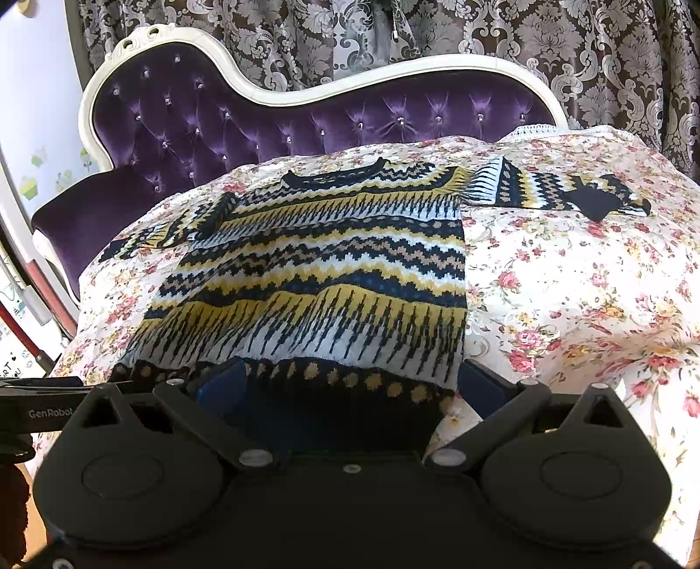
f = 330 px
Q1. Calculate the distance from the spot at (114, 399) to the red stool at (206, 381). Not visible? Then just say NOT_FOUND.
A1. NOT_FOUND

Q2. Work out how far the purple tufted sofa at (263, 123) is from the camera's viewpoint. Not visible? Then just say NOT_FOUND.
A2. Close to 727 millimetres.

